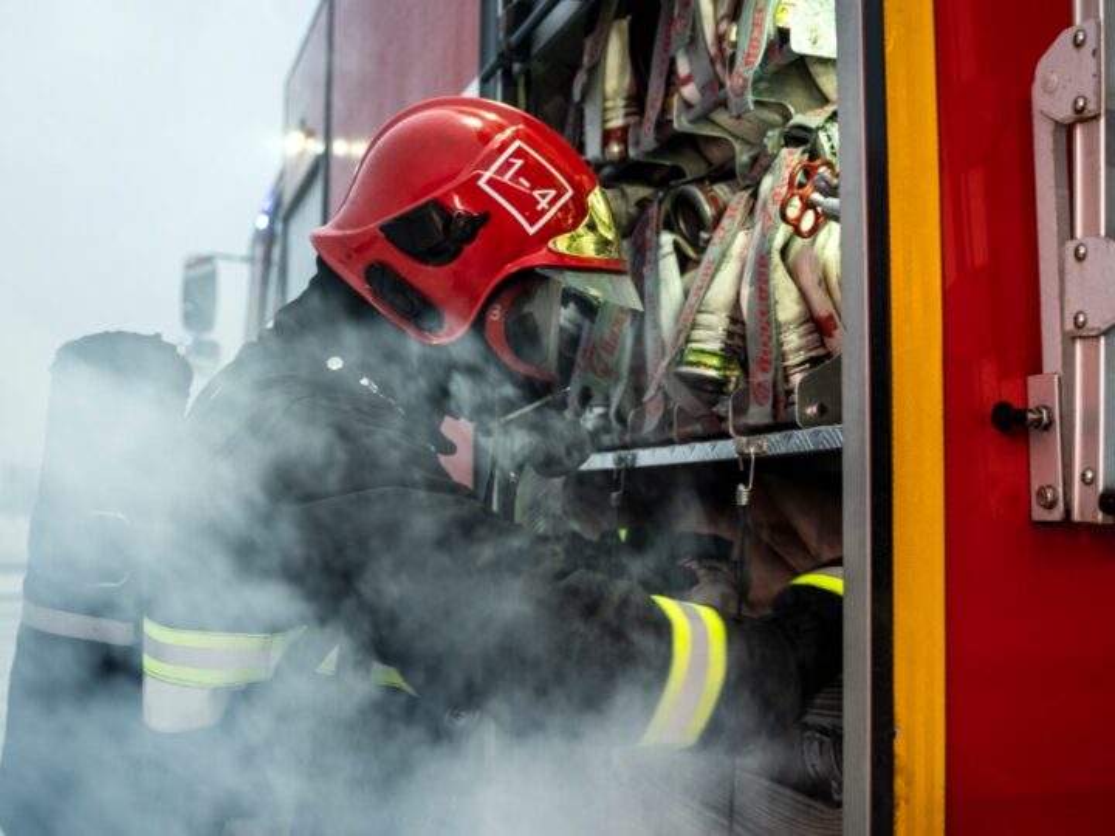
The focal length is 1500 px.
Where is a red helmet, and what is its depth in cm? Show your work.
Pixel: (465, 215)
Opposite edges: (313, 243), (601, 191)
Size in pixels = sqrt((601 - 313)^2 + (243 - 191)^2) = 293 px
True size ≈ 32.4 cm
Distance from the camera = focal length * true size / size in pixels = 1500 * 32.4 / 293 = 165.9 cm
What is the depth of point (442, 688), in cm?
136.8
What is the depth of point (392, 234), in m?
1.649
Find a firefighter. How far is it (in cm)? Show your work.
Pixel: (392, 544)
Opposite edges: (373, 829), (479, 104)
Size in pixels = sqrt((479 - 373)^2 + (829 - 104)^2) = 733 px
True size ≈ 71.1 cm
Distance from the camera = focal length * true size / size in pixels = 1500 * 71.1 / 733 = 145.5 cm
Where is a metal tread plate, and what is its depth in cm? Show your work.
Pixel: (723, 449)
Opposite edges: (581, 465), (841, 437)
Size in pixels = sqrt((841 - 581)^2 + (465 - 437)^2) = 262 px
True size ≈ 29.3 cm
Distance from the camera = focal length * true size / size in pixels = 1500 * 29.3 / 262 = 167.7 cm
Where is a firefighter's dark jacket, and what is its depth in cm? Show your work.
Pixel: (426, 555)
Opposite edges: (194, 438), (784, 726)
Size in pixels = sqrt((784 - 194)^2 + (726 - 438)^2) = 657 px
True size ≈ 60.4 cm
Distance from the camera = focal length * true size / size in pixels = 1500 * 60.4 / 657 = 137.9 cm
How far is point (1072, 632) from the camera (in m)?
1.135
